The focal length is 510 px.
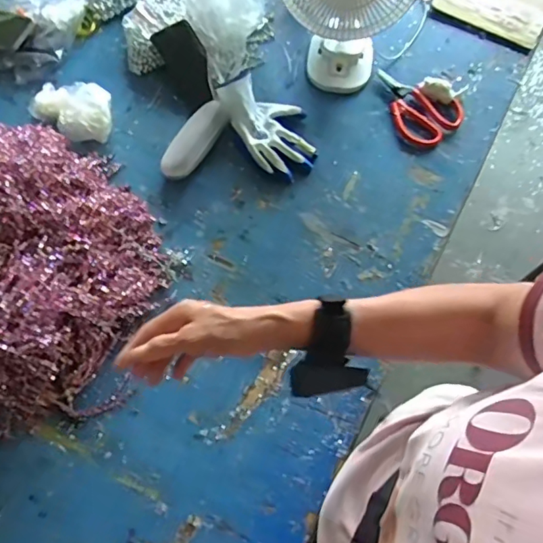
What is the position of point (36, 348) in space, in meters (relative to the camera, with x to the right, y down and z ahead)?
(-0.311, 0.102, 0.677)

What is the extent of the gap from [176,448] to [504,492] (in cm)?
54.2

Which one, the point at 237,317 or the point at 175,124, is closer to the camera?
the point at 237,317

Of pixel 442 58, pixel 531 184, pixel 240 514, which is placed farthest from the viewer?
pixel 531 184

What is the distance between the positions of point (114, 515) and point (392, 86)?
811 mm

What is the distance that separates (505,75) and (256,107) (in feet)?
1.502

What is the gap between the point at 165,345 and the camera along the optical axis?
456 millimetres

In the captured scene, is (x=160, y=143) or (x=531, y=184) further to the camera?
(x=531, y=184)

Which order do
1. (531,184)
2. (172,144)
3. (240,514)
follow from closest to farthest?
(240,514)
(172,144)
(531,184)

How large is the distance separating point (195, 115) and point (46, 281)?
1.229 feet

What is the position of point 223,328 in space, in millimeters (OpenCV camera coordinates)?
(-42, 50, 448)

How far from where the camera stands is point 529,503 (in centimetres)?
23.9

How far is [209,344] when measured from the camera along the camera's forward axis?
450 mm

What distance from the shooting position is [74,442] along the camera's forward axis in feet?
2.347

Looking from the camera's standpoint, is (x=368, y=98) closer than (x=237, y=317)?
No

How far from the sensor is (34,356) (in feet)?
2.248

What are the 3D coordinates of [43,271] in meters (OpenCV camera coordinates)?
(-0.309, 0.000, 0.693)

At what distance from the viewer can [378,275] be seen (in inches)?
31.40

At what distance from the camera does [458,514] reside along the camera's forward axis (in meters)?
0.268

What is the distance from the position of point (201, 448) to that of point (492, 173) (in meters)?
1.331

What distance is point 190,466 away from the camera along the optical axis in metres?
0.705

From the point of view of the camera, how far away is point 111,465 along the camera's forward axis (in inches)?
27.70

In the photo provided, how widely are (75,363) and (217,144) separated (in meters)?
0.419
